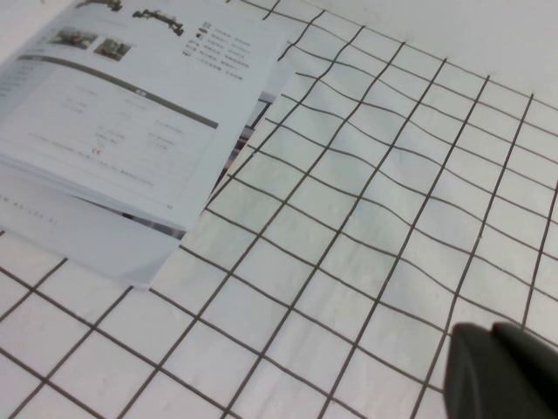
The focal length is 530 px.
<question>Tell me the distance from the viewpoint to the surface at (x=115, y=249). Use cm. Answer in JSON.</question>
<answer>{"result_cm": 36.7}</answer>
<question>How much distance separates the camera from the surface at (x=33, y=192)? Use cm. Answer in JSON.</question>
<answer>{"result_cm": 38.3}</answer>
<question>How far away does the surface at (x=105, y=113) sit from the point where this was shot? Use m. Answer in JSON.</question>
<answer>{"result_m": 0.419}</answer>
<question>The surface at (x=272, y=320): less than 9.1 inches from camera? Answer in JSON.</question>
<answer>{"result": false}</answer>
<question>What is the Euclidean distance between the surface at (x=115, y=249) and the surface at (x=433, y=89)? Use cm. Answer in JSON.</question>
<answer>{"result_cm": 35.2}</answer>
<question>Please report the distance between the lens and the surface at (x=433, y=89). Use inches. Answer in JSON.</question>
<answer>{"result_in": 21.1}</answer>
